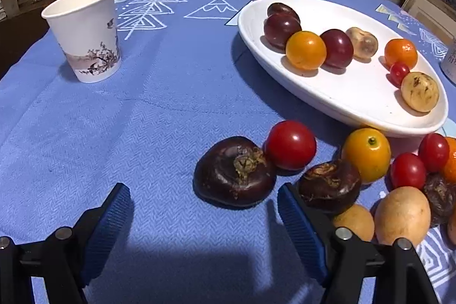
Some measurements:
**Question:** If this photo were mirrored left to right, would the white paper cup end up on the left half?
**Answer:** No

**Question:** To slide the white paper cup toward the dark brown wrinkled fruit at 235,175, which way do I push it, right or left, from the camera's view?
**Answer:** Right

